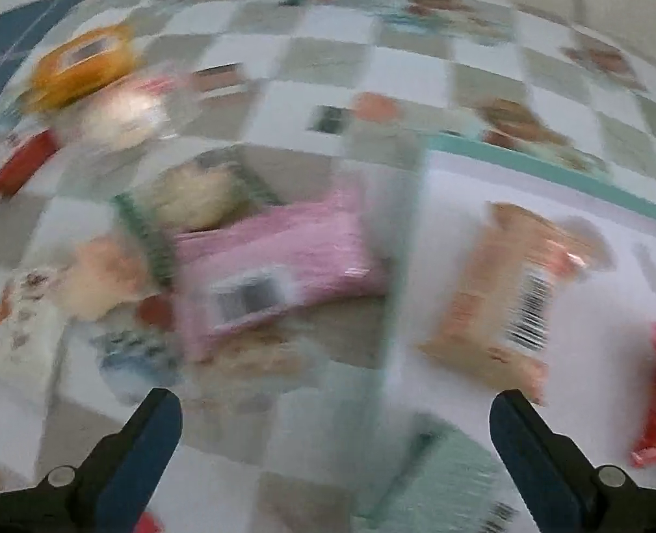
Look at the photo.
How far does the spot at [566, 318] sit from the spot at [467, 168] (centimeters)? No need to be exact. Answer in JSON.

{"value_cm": 11}

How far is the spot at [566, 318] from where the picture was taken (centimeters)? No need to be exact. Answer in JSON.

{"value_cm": 20}

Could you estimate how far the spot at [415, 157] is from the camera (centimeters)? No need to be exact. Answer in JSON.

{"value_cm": 25}

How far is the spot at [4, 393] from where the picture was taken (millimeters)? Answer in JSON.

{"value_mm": 185}

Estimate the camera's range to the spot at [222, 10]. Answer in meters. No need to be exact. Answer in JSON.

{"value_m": 0.32}

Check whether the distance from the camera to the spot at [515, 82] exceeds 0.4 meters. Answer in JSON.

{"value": false}

